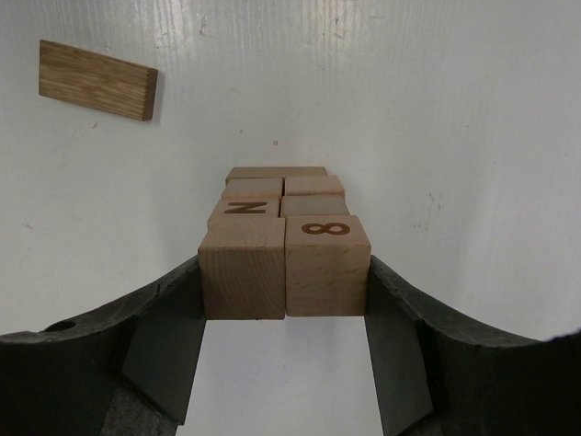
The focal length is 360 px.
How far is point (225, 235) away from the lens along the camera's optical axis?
0.134 m

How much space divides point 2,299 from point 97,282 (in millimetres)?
74

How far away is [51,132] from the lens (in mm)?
226

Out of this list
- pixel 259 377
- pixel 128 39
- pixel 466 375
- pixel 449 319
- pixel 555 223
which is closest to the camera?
pixel 466 375

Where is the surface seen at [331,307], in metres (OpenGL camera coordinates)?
(0.015, -0.033, -0.133)

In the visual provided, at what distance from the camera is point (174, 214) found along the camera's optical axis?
24.6cm

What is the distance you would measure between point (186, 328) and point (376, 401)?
0.818ft

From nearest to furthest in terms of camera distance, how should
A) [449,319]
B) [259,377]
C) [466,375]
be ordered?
1. [466,375]
2. [449,319]
3. [259,377]

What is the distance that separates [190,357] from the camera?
0.397 feet

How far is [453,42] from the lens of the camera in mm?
207

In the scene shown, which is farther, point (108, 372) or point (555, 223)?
point (555, 223)

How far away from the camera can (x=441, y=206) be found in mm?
243

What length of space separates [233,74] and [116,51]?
0.069m

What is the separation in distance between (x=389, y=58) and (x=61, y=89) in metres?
0.189

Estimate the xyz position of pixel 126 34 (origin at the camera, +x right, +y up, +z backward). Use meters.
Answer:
(-0.094, 0.105, -0.207)

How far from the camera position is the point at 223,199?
177 millimetres

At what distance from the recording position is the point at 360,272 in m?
0.128

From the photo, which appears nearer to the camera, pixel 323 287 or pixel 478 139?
pixel 323 287

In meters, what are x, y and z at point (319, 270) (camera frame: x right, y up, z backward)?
(0.010, -0.019, -0.127)

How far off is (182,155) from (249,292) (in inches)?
5.24

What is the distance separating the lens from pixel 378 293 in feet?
0.374

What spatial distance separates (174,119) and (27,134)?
3.68 inches

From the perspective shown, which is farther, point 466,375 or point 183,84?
point 183,84
